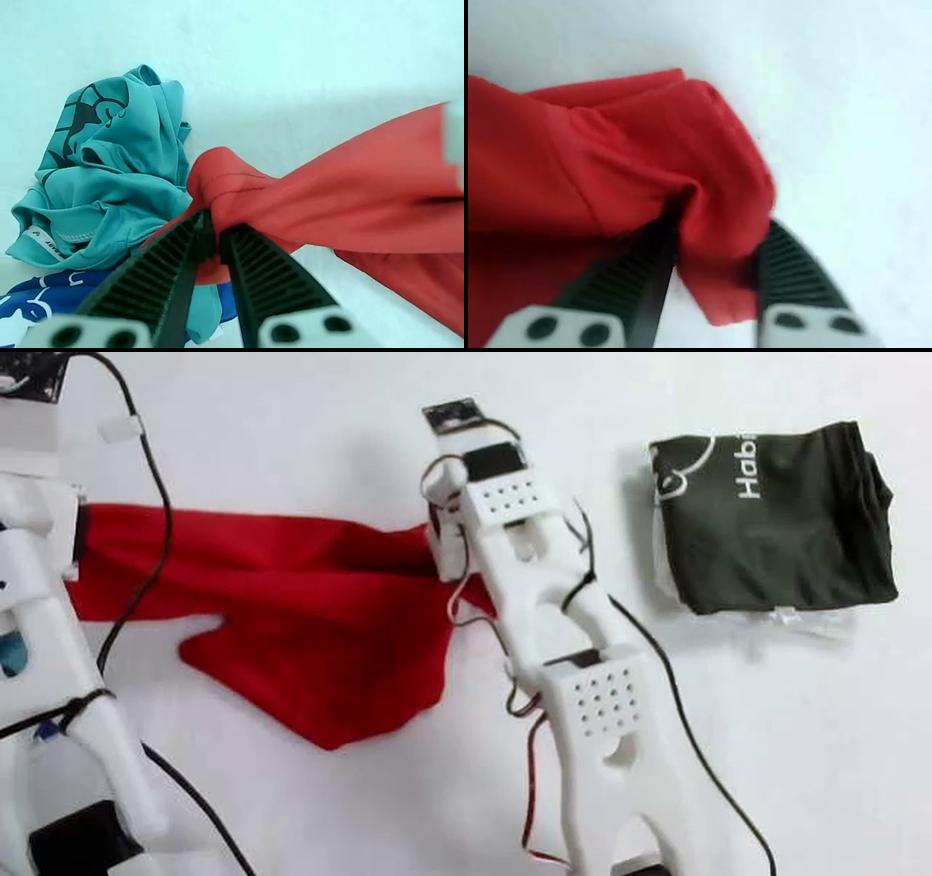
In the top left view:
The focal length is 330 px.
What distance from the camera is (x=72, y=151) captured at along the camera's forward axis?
0.848 ft

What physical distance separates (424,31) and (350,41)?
5.1 cm

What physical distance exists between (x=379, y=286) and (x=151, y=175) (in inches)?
7.32

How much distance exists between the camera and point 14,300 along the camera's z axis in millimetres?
251

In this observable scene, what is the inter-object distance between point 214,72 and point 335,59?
98 mm

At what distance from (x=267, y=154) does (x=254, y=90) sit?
0.054m

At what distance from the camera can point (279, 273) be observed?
0.095m

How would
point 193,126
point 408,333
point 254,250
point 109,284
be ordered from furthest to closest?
point 193,126 → point 408,333 → point 254,250 → point 109,284

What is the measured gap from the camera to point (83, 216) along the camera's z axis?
230mm

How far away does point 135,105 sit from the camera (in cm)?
24.0

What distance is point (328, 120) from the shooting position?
0.830ft

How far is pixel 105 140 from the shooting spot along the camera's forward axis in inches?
9.72

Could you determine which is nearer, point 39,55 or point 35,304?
point 35,304

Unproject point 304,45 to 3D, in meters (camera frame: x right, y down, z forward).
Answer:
(0.058, -0.102, 0.262)

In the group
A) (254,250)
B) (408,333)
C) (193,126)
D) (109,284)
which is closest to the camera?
(109,284)

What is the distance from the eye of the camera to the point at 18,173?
0.328 m

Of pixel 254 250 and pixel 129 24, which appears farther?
pixel 129 24

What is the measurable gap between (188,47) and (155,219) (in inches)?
6.14

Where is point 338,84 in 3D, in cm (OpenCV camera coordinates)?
(8.3, -6.9, 25.3)

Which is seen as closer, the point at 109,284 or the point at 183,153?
the point at 109,284

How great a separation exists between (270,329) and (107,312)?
40 mm

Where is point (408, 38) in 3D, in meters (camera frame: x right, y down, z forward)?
(0.130, -0.100, 0.242)

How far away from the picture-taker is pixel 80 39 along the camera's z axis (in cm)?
32.0
